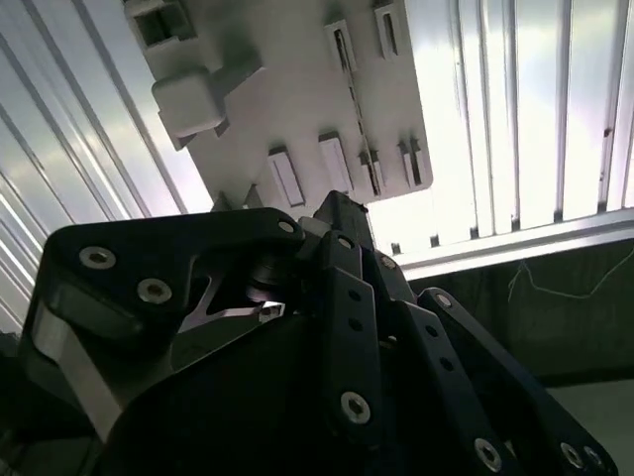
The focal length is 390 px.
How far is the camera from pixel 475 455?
0.064 m

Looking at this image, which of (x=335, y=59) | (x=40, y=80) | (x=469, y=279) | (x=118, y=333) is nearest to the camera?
(x=118, y=333)

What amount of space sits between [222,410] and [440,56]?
0.321 m

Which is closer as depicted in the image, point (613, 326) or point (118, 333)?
point (118, 333)

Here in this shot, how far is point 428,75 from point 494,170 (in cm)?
10.9

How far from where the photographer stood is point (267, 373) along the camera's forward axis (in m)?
0.073

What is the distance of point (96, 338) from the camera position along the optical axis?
0.233 ft

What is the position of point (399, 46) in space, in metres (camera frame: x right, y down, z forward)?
(0.061, -0.136, 0.282)

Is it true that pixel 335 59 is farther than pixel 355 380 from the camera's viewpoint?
Yes

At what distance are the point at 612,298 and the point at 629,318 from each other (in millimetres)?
129

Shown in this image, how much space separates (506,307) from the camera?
56.79 inches

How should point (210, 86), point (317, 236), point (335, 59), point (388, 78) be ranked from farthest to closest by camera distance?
point (388, 78) → point (335, 59) → point (210, 86) → point (317, 236)

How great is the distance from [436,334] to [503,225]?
333 millimetres

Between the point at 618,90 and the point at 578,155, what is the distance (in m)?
0.057

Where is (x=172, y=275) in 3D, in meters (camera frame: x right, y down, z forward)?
(-0.029, 0.008, 0.079)

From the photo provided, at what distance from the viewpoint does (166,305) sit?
7.2cm

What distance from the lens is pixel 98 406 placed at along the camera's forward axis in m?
0.066

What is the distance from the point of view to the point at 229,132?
1.129ft

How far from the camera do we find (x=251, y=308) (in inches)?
4.44

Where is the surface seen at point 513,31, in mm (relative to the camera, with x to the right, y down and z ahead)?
(152, -156, 298)

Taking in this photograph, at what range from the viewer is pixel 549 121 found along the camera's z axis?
33.3cm

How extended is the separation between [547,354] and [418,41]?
164.3 cm

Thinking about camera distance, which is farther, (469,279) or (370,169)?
(469,279)
